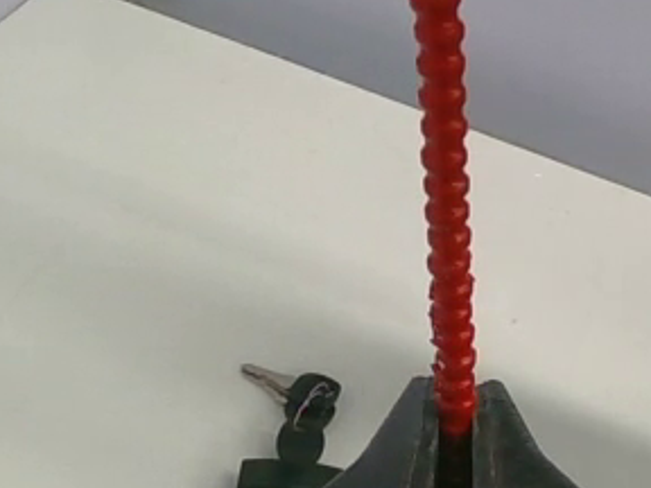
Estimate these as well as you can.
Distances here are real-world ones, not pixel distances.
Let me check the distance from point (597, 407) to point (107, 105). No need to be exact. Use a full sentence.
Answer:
Point (597, 407) and point (107, 105) are 42 centimeters apart.
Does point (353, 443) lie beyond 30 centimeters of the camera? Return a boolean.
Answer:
True
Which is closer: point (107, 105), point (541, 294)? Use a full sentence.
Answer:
Of the two, point (107, 105) and point (541, 294), the one nearest the camera is point (541, 294).
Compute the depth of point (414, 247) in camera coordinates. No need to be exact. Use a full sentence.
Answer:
The z-distance from the camera to point (414, 247) is 62 centimeters.
